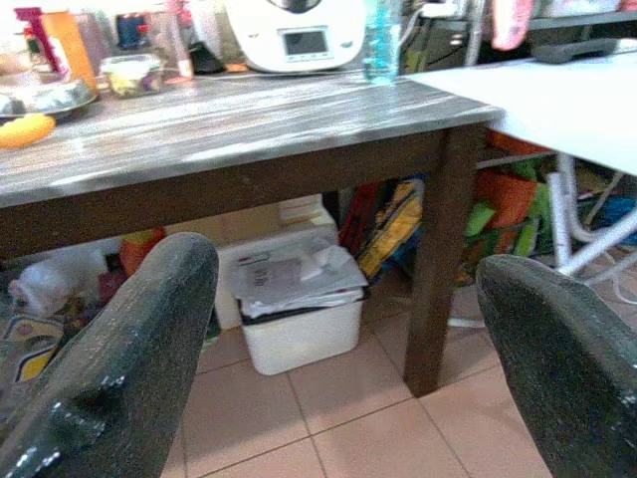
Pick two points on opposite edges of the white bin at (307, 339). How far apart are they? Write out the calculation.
Physical span ≈ 28.6 cm
Edges: (250, 351), (358, 329)
Span in the image = √((358 - 250)² + (351 - 329)²) = 110 px
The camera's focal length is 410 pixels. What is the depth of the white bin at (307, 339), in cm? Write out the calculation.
Depth = focal length · physical span / span in the image = 410 · 28.6 / 110 = 106.6 cm
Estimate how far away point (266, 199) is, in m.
0.569
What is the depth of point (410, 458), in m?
0.876
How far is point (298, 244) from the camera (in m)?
1.109
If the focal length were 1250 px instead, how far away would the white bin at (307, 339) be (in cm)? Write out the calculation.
Depth = focal length · physical span / span in the image = 1250 · 28.6 / 110 = 325.0 cm
